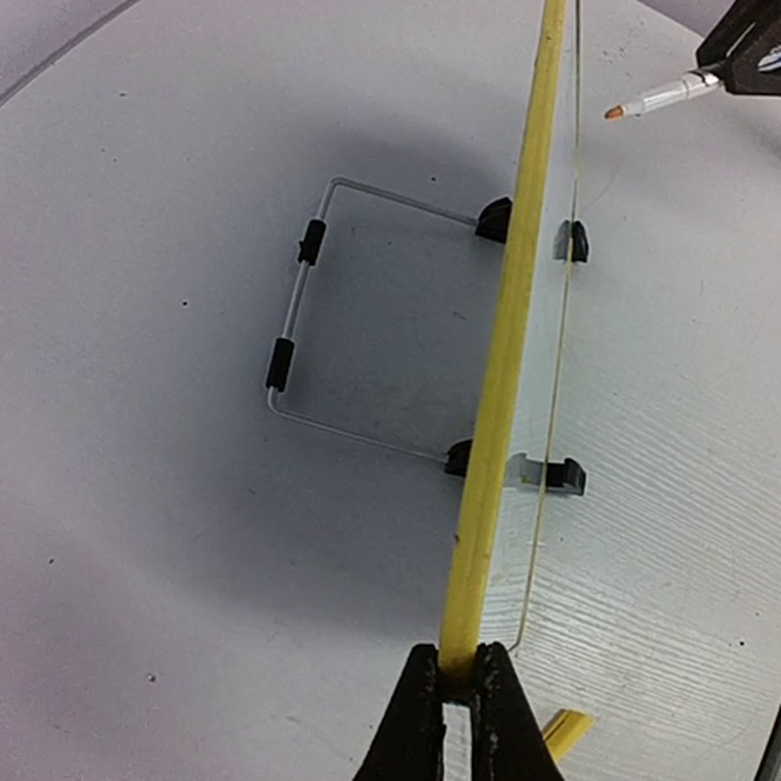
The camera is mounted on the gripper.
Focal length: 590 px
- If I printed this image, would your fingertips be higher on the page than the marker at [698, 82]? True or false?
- False.
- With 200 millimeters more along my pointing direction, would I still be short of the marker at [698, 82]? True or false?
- false
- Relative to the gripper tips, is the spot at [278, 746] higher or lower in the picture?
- In the picture, the spot at [278, 746] appears lower than the gripper tips.
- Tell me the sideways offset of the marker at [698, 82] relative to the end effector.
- Estimate: 0.086 meters right.
